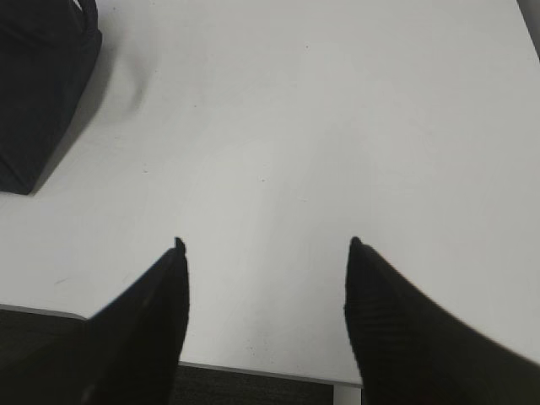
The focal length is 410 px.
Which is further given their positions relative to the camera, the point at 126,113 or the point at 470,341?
the point at 126,113

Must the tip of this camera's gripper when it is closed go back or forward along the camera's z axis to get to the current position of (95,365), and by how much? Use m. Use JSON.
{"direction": "back", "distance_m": 0.055}

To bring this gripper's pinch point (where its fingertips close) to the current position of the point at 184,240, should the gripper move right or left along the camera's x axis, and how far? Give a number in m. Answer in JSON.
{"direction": "left", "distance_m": 0.076}

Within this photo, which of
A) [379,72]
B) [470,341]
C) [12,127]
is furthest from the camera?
[379,72]

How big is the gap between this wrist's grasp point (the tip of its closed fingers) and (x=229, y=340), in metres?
0.222

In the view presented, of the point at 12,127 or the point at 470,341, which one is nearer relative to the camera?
the point at 470,341

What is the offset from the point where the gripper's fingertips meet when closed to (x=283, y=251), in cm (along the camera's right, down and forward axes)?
(1.1, 3.1, 24.1)

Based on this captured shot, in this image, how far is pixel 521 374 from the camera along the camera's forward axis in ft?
0.205

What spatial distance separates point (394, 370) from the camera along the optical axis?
0.276 feet

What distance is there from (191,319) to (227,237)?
76mm

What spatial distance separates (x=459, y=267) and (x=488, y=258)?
29mm

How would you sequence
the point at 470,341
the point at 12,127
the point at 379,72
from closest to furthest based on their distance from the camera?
the point at 470,341
the point at 12,127
the point at 379,72

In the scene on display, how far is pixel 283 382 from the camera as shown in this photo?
1.052 ft

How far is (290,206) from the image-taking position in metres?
0.388

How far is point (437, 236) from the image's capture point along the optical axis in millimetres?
376

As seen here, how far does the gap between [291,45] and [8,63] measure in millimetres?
312

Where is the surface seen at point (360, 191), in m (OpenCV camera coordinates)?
(0.086, 0.004, 0.400)

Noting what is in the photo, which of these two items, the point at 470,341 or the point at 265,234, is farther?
the point at 265,234

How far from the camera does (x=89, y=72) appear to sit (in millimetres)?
454

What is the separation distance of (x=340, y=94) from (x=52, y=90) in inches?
11.52

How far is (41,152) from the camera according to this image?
1.256 feet

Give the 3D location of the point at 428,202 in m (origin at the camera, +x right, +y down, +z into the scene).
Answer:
(0.149, 0.015, 0.396)

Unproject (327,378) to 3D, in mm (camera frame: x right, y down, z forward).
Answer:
(41, 142, 308)

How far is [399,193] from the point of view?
0.401 metres

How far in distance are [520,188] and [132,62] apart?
439 millimetres

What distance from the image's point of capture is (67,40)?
1.210 feet

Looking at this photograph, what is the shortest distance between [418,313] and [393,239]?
30.2 cm
